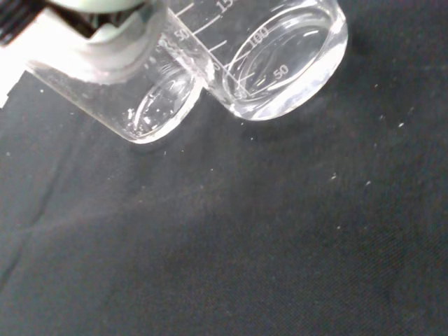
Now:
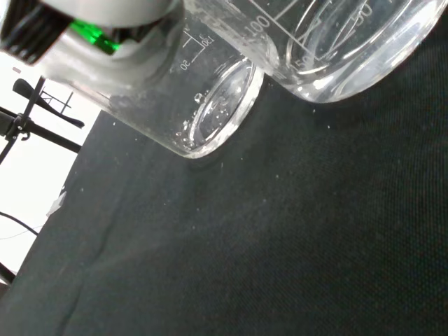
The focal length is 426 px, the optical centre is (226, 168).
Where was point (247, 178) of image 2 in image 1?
[187, 167]
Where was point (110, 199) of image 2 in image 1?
[45, 167]
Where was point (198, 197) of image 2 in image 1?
[143, 176]
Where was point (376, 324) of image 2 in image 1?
[271, 270]
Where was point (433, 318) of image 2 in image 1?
[303, 266]
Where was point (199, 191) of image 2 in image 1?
[144, 172]
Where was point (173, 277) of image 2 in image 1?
[122, 239]
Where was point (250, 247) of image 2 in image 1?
[189, 219]
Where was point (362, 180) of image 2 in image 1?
[271, 181]
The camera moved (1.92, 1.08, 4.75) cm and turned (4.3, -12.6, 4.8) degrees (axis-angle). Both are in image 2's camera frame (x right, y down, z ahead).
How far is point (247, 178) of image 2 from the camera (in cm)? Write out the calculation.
Match in image 1: (187, 167)
Lens distortion: small
Without the rotation = (187, 167) rotated by (-4.3, 12.6, -4.8) degrees = (282, 199)
Parallax in x = 282 - 247 = 35 px
Pixels from centre = 282 - 226 = 56 px
Depth = (focal length · move right - pixels from centre · move ahead) / parallax = (426 · 1.92 - 56 · 4.75) / 35 = (817.92 - 266) / 35 = 551.92 / 35 = 15.8 cm
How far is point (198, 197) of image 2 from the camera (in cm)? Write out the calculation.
Match in image 1: (143, 176)
Lens distortion: small
Without the rotation = (143, 176) rotated by (-4.3, 12.6, -4.8) degrees = (240, 211)
Parallax in x = 240 - 198 = 42 px
Pixels from centre = 240 - 226 = 14 px
Depth = (focal length · move right - pixels from centre · move ahead) / parallax = (426 · 1.92 - 14 · 4.75) / 42 = (817.92 - 66.5) / 42 = 751.42 / 42 = 17.9 cm
